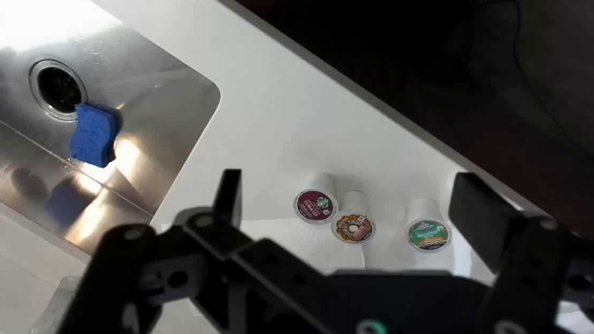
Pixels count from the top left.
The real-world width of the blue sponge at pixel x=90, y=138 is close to 0.078 m.
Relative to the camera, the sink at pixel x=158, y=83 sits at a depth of 0.656 m.
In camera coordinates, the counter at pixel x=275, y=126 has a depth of 0.451 m.
